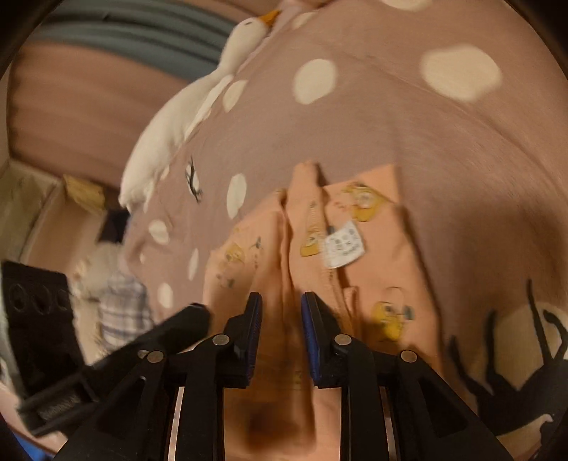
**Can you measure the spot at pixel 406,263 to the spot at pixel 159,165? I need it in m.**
0.646 m

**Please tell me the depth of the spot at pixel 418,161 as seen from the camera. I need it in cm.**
9.2 cm

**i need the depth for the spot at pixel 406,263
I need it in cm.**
8.8 cm

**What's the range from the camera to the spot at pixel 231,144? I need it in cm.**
31.9 cm

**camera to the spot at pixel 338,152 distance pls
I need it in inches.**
6.3 in

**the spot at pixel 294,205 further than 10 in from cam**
no

